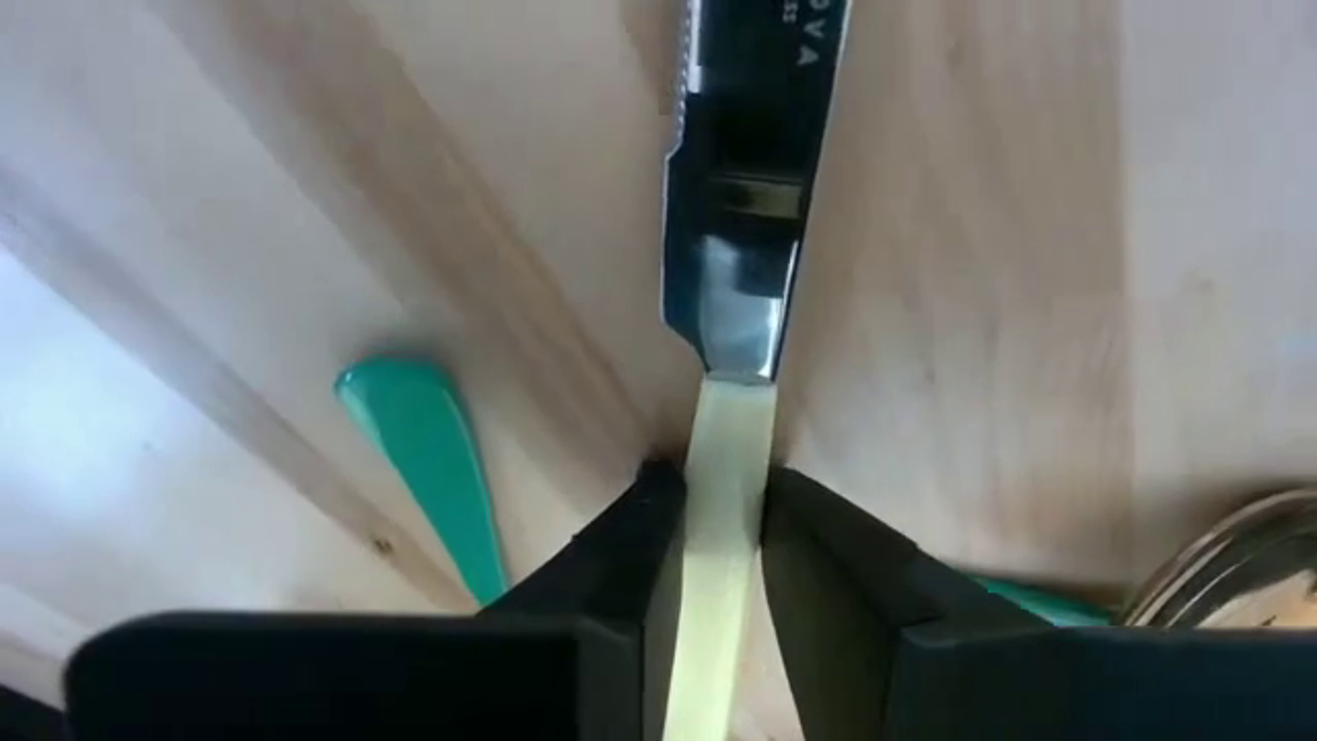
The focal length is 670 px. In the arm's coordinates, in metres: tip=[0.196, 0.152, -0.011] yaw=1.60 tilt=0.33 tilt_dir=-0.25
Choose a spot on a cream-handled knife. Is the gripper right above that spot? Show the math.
Cream-handled knife: pixel (725, 495)
Going straight down, the gripper lands at: (726, 493)
Offset right in the image ≈ -0.001 m
Offset up in the image ≈ 0.016 m
Image right, in the arm's axes = (cos(yaw), sin(yaw)) = (cos(1.60), sin(1.60)) = (-0.029, 1.000)
Image up, in the arm's axes = (-sin(yaw), cos(yaw)) = (-1.000, -0.029)
Move = offset right · image right + offset up · image up = -0.001 · (-0.029, 1.000) + 0.016 · (-1.000, -0.029) = (-0.016, -0.001) m
New position = tip + move = (0.196, 0.152) + (-0.016, -0.001) = (0.180, 0.151) m
Distance to move = √((-0.016)² + (-0.001)²) = 0.016 m
Lined up (within 0.02 m)? 0.016 < 0.02, so yes
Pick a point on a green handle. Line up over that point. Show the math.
Green handle: pixel (429, 478)
Going straight down, the gripper lands at: (726, 493)
Offset right in the image ≈ -0.042 m
Offset up in the image ≈ 0.015 m
Image right, in the arm's axes = (cos(yaw), sin(yaw)) = (cos(1.60), sin(1.60)) = (-0.029, 1.000)
Image up, in the arm's axes = (-sin(yaw), cos(yaw)) = (-1.000, -0.029)
Move = offset right · image right + offset up · image up = -0.042 · (-0.029, 1.000) + 0.015 · (-1.000, -0.029) = (-0.014, -0.042) m
New position = tip + move = (0.196, 0.152) + (-0.014, -0.042) = (0.182, 0.110) m
Distance to move = √((-0.014)² + (-0.042)²) = 0.044 m
Lined up already (within 0.02 m)? 0.044 ≥ 0.02, so no
